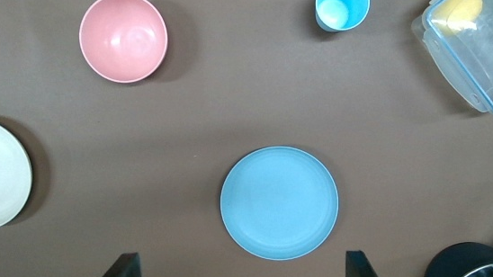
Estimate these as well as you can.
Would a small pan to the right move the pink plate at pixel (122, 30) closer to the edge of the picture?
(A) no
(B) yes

(B)

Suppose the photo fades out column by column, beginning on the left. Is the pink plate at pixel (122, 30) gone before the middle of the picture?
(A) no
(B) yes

(B)

